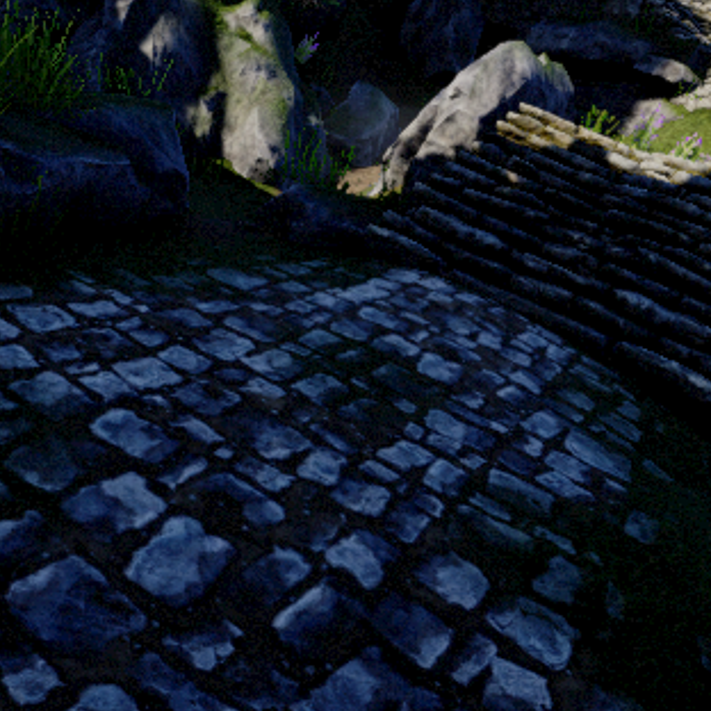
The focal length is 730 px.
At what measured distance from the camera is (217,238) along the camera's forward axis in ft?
21.5

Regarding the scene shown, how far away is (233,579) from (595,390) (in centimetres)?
390

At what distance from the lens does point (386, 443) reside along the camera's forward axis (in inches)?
153

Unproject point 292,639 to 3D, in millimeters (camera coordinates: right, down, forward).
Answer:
(-232, 976, 2543)

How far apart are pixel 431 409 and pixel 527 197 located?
4.80 meters

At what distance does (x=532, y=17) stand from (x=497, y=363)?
19.6 m

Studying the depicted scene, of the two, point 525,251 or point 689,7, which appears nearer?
point 525,251

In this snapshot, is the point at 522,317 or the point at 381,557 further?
the point at 522,317

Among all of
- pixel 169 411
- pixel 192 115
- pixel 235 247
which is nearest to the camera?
pixel 169 411

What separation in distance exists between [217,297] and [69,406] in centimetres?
202

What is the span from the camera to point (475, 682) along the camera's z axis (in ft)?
8.62

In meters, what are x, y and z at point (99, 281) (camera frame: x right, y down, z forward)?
(-1.66, -0.48, 4.46)

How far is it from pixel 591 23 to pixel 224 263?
1628cm

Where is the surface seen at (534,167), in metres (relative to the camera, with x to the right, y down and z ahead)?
(2.06, -2.26, 9.14)

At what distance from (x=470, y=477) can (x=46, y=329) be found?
232 centimetres

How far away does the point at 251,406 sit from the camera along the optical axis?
376 cm

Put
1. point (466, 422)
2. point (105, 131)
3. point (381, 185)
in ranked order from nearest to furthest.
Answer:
point (466, 422) → point (105, 131) → point (381, 185)

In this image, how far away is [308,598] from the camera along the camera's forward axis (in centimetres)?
271

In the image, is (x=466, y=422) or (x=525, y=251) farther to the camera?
(x=525, y=251)

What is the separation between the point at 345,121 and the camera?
16.0m

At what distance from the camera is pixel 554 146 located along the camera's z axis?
9484 mm

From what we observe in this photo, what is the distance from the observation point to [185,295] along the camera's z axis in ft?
15.8

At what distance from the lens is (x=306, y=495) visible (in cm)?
319
